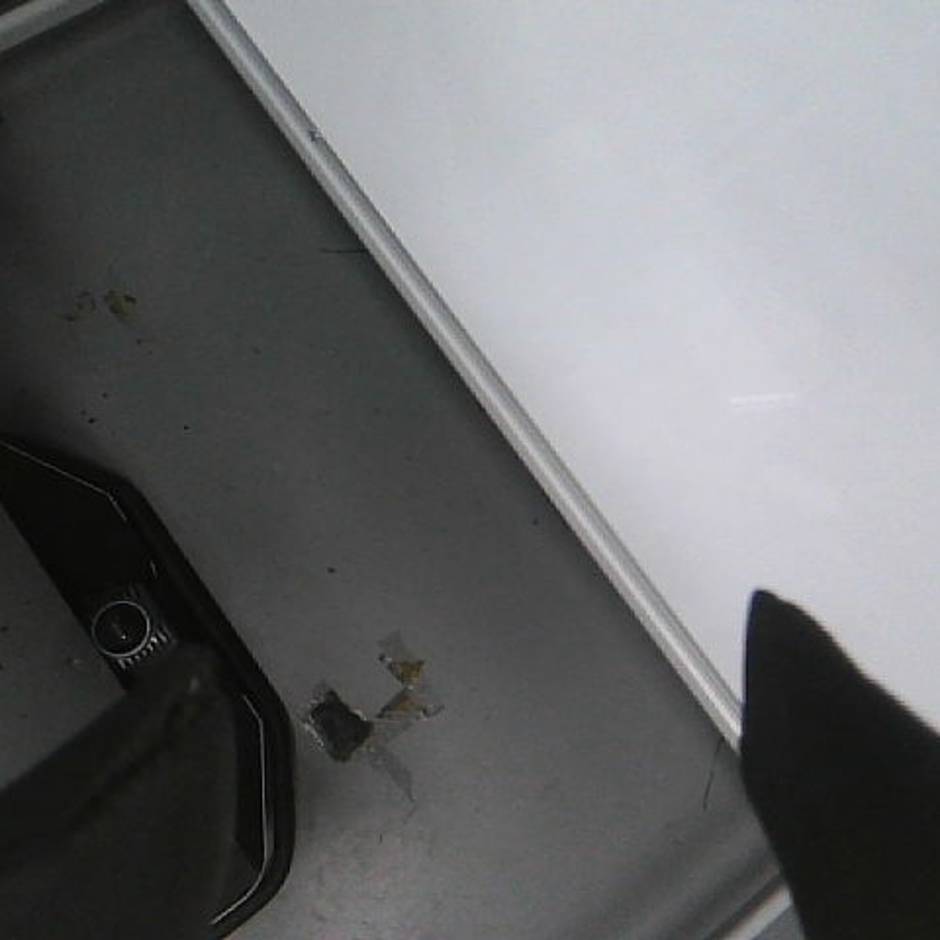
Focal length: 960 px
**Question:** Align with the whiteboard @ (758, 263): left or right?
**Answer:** Right

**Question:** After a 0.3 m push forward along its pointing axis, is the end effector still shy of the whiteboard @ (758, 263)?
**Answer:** No

